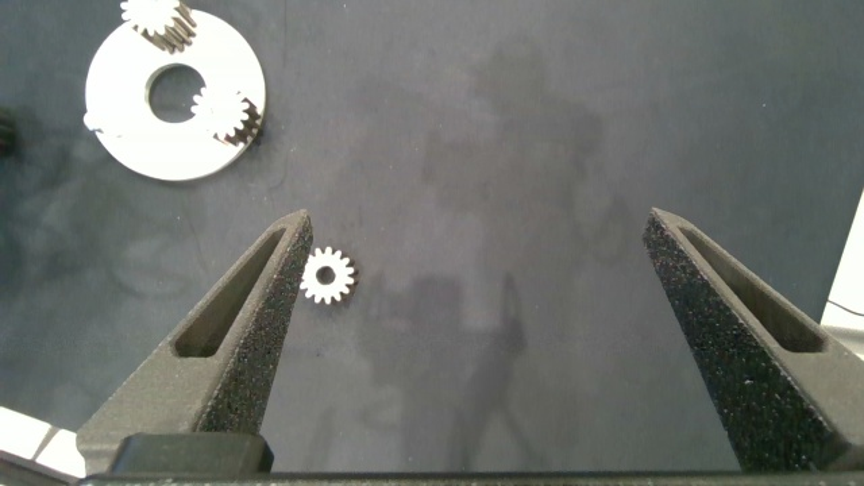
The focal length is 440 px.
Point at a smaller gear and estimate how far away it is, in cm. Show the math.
Pixel: (328, 281)
Edge pixels: (319, 301), (338, 252)
Span in pixels = sqrt((338 - 319)^2 + (301 - 252)^2) = 53 px
Real span ≈ 3.9 cm
Depth = focal length * real span / span in pixels = 440 * 3.9 / 53 = 32.4 cm
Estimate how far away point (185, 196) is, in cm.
34.9
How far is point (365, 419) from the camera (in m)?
0.34
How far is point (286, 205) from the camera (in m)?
0.35
